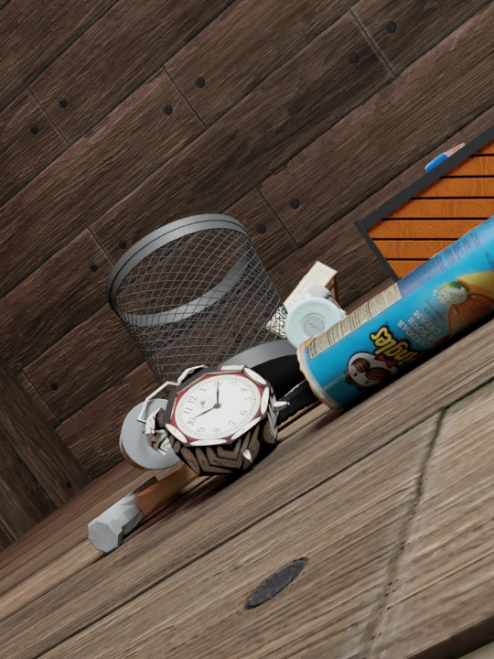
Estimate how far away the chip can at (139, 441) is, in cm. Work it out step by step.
Edges: (142, 402), (157, 470)
Actual size parallel to the image plane ≈ 8.3 cm
Size in pixels = √((157 − 142)² + (470 − 402)²) = 70 px
Focal length ≈ 840 px
Depth = focal length × actual size ÷ size in pixels = 840 × 8.3 ÷ 70 = 99.6 cm
